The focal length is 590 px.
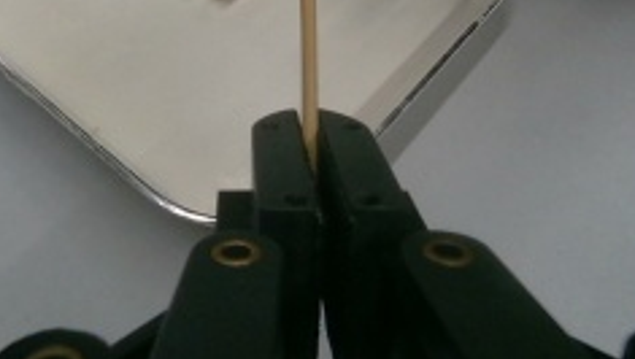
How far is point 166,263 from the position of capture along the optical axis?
0.140 metres

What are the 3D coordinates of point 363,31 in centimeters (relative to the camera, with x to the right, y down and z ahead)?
(1.4, -4.8, 18.7)

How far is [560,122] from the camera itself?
18.5 centimetres

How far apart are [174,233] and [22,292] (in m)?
0.037

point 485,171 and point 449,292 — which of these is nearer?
point 449,292

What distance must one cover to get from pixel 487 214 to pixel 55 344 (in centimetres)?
12.8

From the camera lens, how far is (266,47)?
6.96 inches

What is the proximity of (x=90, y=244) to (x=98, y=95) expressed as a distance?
1.73 inches

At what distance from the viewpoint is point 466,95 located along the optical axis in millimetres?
184

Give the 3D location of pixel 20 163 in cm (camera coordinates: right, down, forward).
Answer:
(-7.8, -0.4, 14.5)

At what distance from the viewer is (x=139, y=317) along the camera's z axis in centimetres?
13.3

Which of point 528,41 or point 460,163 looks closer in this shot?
point 460,163

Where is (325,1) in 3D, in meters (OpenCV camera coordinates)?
(0.002, -0.059, 0.191)

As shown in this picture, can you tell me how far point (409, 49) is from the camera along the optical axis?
0.613 feet

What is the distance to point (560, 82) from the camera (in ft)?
0.636

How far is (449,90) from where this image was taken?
184 millimetres

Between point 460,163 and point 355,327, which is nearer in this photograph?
point 355,327

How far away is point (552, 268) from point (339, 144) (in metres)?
0.095

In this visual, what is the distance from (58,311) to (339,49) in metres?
0.109

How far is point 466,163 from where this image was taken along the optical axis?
0.563ft

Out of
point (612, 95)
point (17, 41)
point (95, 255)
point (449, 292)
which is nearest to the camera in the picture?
point (449, 292)

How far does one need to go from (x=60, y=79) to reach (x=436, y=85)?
4.41 inches

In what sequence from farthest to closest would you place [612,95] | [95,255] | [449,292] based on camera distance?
[612,95]
[95,255]
[449,292]
